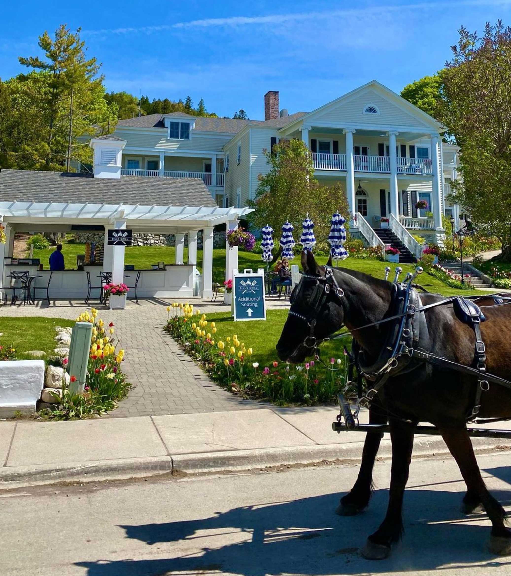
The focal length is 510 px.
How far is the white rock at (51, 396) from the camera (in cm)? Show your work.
Edge pixels: (41, 395), (62, 395)
Real size ≈ 28.3 cm
Apparent size = 62 − 41 = 21 px
Depth = focal length × real size ÷ apparent size = 510 × 28.3 ÷ 21 = 687.3 cm
